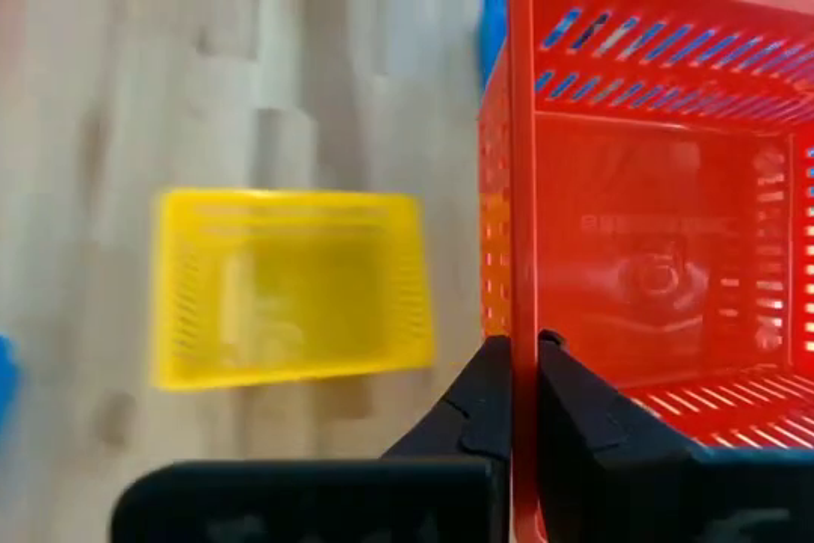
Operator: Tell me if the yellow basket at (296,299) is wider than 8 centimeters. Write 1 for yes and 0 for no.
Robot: 1
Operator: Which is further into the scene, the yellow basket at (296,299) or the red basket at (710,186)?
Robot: The yellow basket.
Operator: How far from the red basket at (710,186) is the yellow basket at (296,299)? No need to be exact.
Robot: 27 centimeters.
